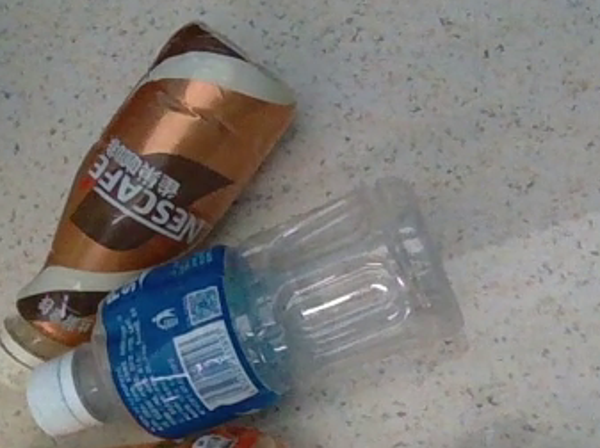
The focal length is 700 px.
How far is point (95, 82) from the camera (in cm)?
34.3
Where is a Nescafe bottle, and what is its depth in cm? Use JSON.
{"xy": [148, 191], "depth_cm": 26.1}
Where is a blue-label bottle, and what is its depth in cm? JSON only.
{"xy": [264, 324], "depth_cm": 23.4}
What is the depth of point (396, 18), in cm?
32.2
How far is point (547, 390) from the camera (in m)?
0.267
